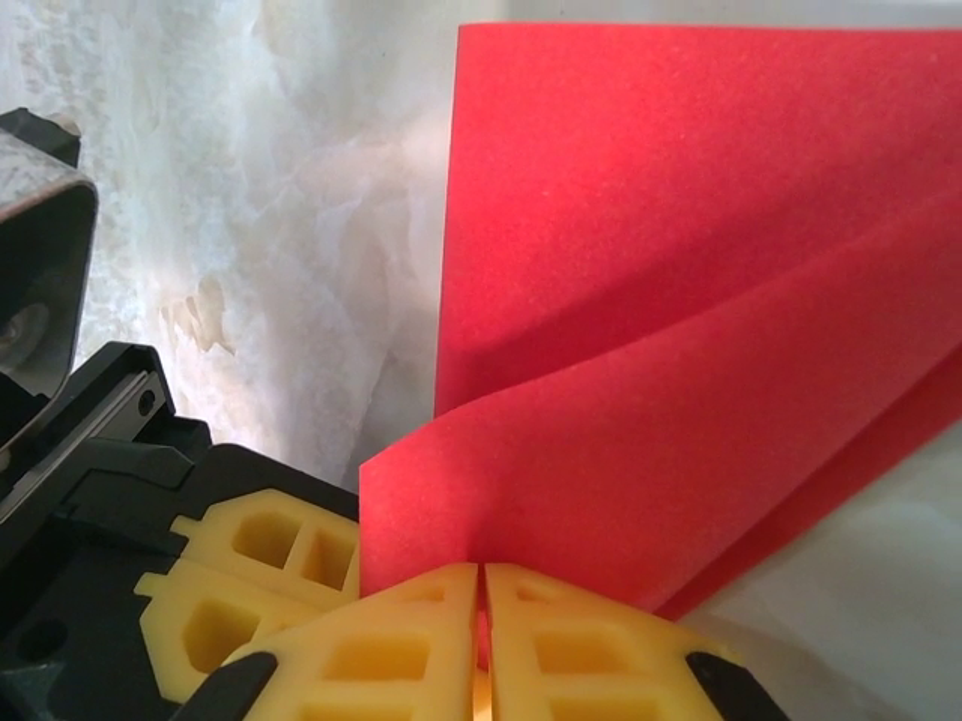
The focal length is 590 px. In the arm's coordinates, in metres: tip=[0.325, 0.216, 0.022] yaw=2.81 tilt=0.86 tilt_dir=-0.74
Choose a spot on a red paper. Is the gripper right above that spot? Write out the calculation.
Red paper: at (702, 296)
Where the gripper would land: (544, 561)
Error right in the picture ≈ 0.029 m
Error up in the picture ≈ 0.046 m
Picture right, in the arm's axes = (cos(yaw), sin(yaw)) = (cos(2.81), sin(2.81)) = (-0.946, 0.326)
Picture up, in the arm's axes = (-sin(yaw), cos(yaw)) = (-0.326, -0.946)
Move = error right × picture right + error up × picture up = 0.029 × (-0.946, 0.326) + 0.046 × (-0.326, -0.946) = (-0.042, -0.034) m
New position = tip + move = (0.325, 0.216) + (-0.042, -0.034) = (0.283, 0.182) m
Distance to move = √((-0.042)² + (-0.034)²) = 0.054 m
Lined up (within 0.02 m)? 0.054 ≥ 0.02, so no
